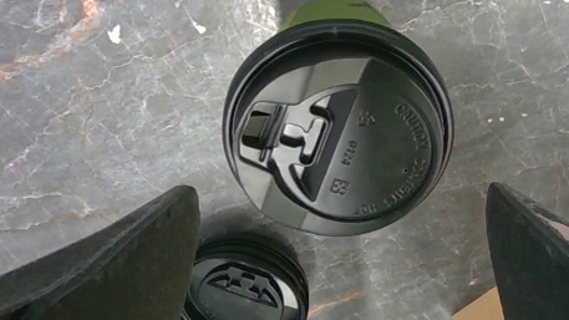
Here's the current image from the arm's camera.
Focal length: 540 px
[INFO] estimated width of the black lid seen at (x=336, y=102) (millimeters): 85
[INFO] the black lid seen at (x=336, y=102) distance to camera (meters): 0.191
